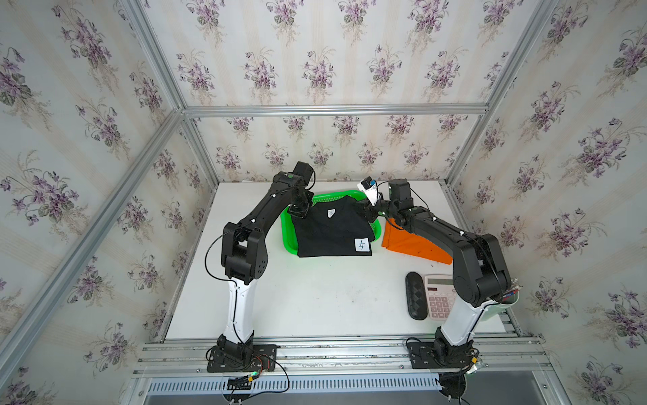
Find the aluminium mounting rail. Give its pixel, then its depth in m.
(528, 353), 0.768 m
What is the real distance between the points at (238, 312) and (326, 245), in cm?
38.0
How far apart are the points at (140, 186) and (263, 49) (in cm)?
58.7
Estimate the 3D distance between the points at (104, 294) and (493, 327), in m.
1.148
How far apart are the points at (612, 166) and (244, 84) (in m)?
1.107
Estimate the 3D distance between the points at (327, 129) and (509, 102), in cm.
68.3
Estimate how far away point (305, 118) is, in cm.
103.7
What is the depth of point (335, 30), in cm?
79.5
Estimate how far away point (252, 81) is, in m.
0.910
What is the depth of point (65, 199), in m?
0.553
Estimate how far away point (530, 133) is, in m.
0.819
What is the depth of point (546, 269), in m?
0.770
